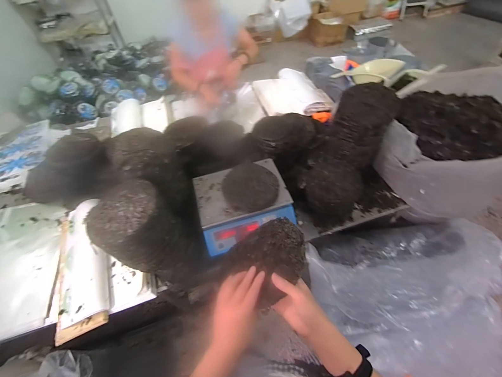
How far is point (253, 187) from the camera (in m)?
0.825
